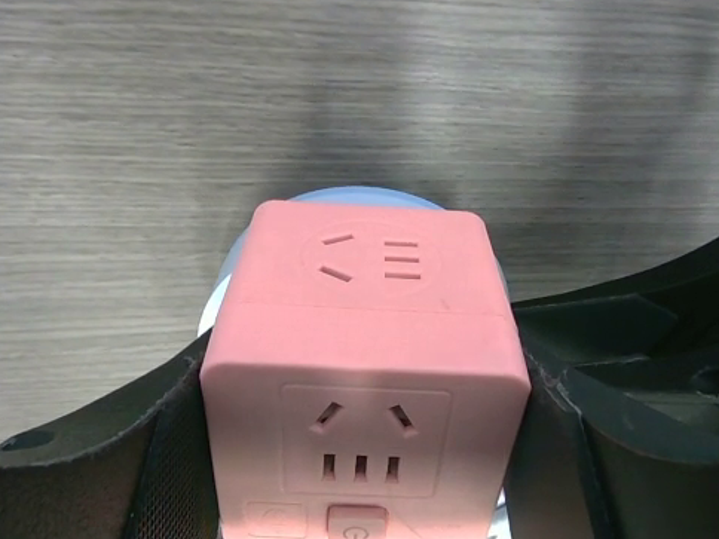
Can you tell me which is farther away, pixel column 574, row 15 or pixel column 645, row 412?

pixel column 574, row 15

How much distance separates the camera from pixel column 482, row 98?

212mm

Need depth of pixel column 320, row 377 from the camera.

98mm

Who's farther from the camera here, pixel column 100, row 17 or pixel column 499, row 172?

pixel column 499, row 172

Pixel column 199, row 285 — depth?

225mm

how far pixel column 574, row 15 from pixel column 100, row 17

162mm

